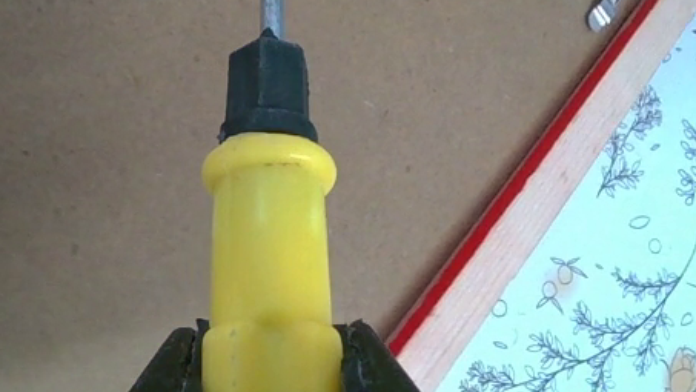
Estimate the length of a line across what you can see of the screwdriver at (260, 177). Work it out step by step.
Physical size ~ 1.9 cm
Edges: (203, 177), (335, 177)
Size in the image = 335 - 203 = 132 px
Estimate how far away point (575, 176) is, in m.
0.236
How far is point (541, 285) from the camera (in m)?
0.224
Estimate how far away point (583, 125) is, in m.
0.241
